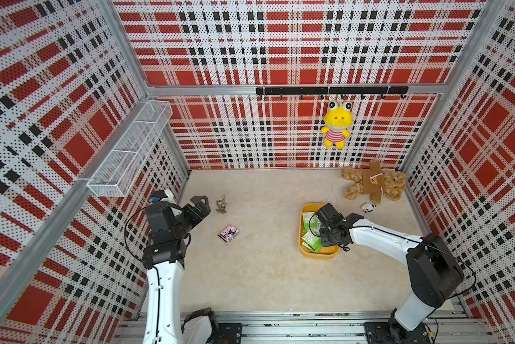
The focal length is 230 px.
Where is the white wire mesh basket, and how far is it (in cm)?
(115, 174), 70.5 cm
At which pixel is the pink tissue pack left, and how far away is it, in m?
(230, 232), 0.972 m
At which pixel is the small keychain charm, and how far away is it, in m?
(222, 207), 1.075 m
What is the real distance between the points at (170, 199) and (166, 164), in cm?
51.0
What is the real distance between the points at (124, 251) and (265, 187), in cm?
63.4
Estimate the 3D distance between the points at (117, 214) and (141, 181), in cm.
17.8
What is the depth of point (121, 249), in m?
0.788
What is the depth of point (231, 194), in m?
1.142
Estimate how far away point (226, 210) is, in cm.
107.2
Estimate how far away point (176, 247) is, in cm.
53.4
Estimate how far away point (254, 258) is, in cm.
92.8
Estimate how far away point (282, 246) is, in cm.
96.1
